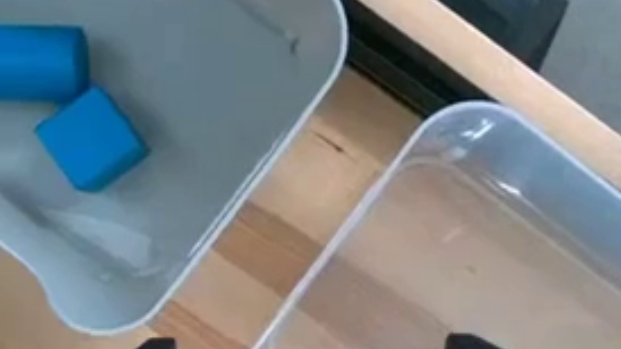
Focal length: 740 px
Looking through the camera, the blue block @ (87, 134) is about 0.288 metres away.
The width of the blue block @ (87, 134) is 0.031 metres.
